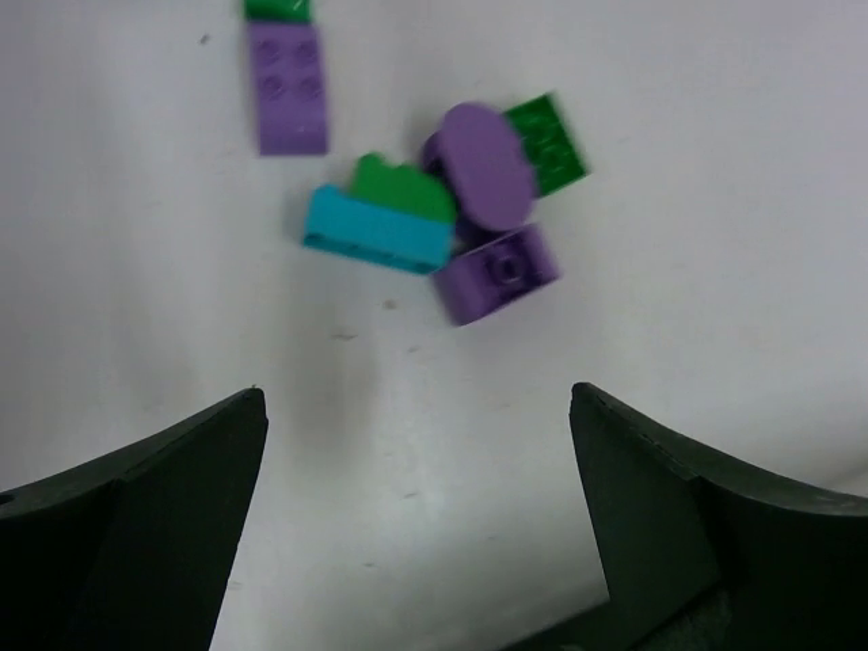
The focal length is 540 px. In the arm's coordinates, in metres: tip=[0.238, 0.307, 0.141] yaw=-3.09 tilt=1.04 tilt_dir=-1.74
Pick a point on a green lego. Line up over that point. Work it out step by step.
Green lego: at (402, 189)
Where the gripper would land: (344, 400)
Error right in the image ≈ 0.019 m
Error up in the image ≈ 0.092 m
Image right, in the arm's axes = (cos(yaw), sin(yaw)) = (cos(-3.09), sin(-3.09)) = (-0.999, -0.052)
Image up, in the arm's axes = (-sin(yaw), cos(yaw)) = (0.052, -0.999)
Move = error right * image right + error up * image up = 0.019 * (-0.999, -0.052) + 0.092 * (0.052, -0.999) = (-0.014, -0.093) m
Goal = tip + move = (0.238, 0.307) + (-0.014, -0.093) = (0.224, 0.214) m
Length of the move = sqrt((-0.014)^2 + (-0.093)^2) = 0.094 m
Lined up to begin with (within 0.02 m)? 0.094 >= 0.02, so no
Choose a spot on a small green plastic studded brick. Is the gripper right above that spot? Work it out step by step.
Small green plastic studded brick: at (549, 149)
Where the gripper would land: (344, 400)
Error right in the image ≈ 0.100 m
Error up in the image ≈ 0.126 m
Image right, in the arm's axes = (cos(yaw), sin(yaw)) = (cos(-3.09), sin(-3.09)) = (-0.999, -0.052)
Image up, in the arm's axes = (-sin(yaw), cos(yaw)) = (0.052, -0.999)
Move = error right * image right + error up * image up = 0.100 * (-0.999, -0.052) + 0.126 * (0.052, -0.999) = (-0.093, -0.131) m
Goal = tip + move = (0.238, 0.307) + (-0.093, -0.131) = (0.145, 0.176) m
Length of the move = sqrt((-0.093)^2 + (-0.131)^2) = 0.161 m
Lined up (within 0.02 m)? 0.161 >= 0.02, so no
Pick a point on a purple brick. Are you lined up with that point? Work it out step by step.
Purple brick: at (285, 50)
Where the gripper would land: (344, 400)
Error right in the image ≈ -0.032 m
Error up in the image ≈ 0.155 m
Image right, in the arm's axes = (cos(yaw), sin(yaw)) = (cos(-3.09), sin(-3.09)) = (-0.999, -0.052)
Image up, in the arm's axes = (-sin(yaw), cos(yaw)) = (0.052, -0.999)
Move = error right * image right + error up * image up = -0.032 * (-0.999, -0.052) + 0.155 * (0.052, -0.999) = (0.040, -0.153) m
Goal = tip + move = (0.238, 0.307) + (0.040, -0.153) = (0.278, 0.154) m
Length of the move = sqrt(0.040^2 + (-0.153)^2) = 0.158 m
Lined up (within 0.02 m)? 0.158 >= 0.02, so no
